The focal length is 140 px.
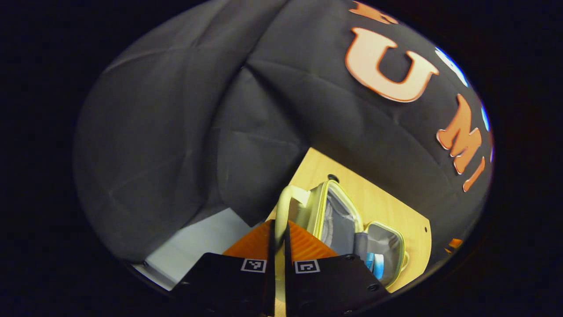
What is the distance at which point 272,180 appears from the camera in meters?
0.732

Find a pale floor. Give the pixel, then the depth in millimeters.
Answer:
[198, 240], 651 millimeters

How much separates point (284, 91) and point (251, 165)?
42.7 centimetres

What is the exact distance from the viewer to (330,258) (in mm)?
62

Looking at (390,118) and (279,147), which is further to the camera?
(279,147)

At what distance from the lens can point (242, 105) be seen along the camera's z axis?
0.550m

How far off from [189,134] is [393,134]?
29.80 inches

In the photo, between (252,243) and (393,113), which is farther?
(393,113)

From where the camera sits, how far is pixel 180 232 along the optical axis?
628 mm

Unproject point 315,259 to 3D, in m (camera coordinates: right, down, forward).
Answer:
(0.023, 0.073, 0.069)

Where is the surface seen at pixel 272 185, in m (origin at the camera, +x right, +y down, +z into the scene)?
(-0.044, 0.146, 0.739)

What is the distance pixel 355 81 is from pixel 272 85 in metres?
0.313

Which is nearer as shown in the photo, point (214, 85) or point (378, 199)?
point (214, 85)

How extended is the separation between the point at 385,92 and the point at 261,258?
56.3 cm

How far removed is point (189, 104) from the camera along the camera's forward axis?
342mm

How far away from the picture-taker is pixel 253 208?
802mm

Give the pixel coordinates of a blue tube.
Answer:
(379, 267)

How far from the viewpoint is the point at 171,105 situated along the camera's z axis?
28.3cm

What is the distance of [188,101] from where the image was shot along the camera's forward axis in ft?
1.085
